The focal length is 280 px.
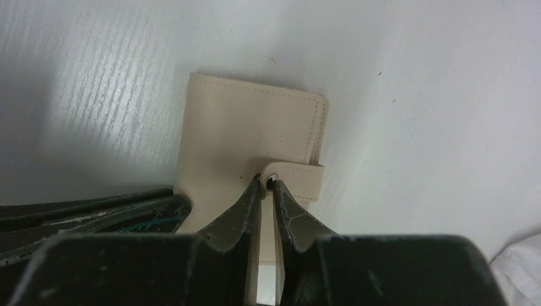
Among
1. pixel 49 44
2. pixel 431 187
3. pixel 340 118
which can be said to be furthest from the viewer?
pixel 431 187

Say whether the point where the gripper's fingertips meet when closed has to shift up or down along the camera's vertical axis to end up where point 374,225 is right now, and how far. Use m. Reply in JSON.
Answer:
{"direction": "down", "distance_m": 0.035}

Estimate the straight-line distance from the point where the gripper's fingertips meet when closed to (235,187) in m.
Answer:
0.018

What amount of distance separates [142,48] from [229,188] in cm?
8.4

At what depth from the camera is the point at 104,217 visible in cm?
11.3

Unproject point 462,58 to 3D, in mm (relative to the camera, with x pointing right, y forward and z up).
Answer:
(130, 183, 64)

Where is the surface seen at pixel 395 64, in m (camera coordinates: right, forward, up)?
(0.079, 0.172, 0.057)

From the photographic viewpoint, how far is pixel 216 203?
0.505 ft

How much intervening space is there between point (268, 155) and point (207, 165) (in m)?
0.034

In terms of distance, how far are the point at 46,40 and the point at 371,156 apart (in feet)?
0.618

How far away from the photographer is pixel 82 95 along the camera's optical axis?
5.30 inches

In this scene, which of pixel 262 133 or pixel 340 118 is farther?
pixel 340 118

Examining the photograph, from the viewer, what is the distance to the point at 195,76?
141mm

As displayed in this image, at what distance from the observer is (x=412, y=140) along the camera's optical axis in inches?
7.44

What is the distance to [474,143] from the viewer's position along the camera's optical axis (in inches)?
7.98

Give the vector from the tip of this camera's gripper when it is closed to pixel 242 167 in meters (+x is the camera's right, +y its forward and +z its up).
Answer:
(-0.013, 0.002, 0.009)

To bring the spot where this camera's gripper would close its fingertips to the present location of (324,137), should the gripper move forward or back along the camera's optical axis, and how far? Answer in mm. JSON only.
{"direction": "forward", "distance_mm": 22}

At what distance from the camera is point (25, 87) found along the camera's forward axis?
128 mm

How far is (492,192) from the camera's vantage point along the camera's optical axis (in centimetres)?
21.9

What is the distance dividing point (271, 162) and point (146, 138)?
0.068 m

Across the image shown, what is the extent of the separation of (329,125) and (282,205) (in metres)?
0.082

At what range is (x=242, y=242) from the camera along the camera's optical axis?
0.074 meters

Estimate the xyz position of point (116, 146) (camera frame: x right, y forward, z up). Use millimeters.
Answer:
(-80, 144, 4)

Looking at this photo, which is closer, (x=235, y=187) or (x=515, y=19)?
(x=235, y=187)

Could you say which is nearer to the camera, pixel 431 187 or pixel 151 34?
pixel 151 34

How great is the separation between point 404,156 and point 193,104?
14.4cm

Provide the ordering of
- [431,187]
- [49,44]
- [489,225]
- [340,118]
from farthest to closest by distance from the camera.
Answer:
[489,225], [431,187], [340,118], [49,44]
